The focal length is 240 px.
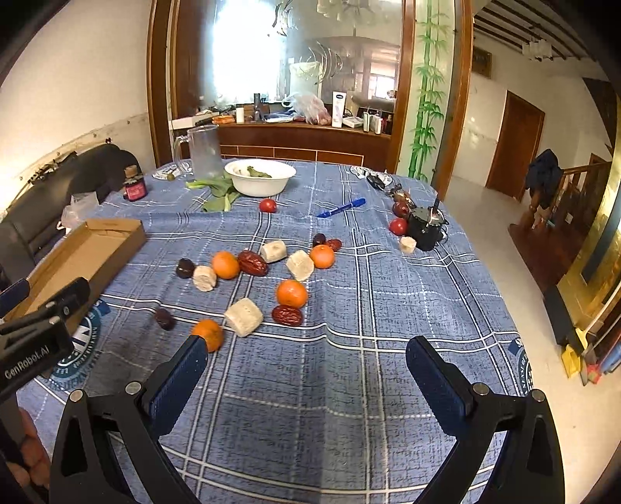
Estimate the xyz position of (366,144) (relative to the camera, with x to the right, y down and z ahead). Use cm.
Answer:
(25.0, -52.0, 88.5)

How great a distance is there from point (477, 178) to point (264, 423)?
16.046 ft

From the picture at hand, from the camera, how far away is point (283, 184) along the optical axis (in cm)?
47.0

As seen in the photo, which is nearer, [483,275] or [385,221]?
[483,275]

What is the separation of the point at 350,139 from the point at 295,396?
97.6cm

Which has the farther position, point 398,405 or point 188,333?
point 188,333

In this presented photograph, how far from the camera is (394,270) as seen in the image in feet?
1.020

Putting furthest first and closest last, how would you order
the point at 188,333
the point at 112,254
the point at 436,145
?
the point at 436,145
the point at 112,254
the point at 188,333

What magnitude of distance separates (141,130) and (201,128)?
1399 millimetres

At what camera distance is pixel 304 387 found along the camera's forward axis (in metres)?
0.193

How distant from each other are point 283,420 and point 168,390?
0.137 m

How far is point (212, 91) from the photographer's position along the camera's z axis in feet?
3.569

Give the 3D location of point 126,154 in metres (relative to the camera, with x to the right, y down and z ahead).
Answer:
(-1.128, -0.705, 1.045)

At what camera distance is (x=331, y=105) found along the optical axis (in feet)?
2.996

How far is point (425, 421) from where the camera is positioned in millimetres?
162

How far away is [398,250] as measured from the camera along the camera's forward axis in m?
0.361

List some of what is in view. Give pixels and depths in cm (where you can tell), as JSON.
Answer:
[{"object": "clear jug", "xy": [204, 152]}, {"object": "blue pen", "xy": [340, 208], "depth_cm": 44.5}, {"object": "blue checked cloth", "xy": [350, 388], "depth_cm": 19.4}, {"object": "white bowl", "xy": [258, 177]}, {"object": "small jar", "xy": [134, 188], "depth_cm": 46.3}]

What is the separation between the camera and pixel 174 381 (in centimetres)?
6.9
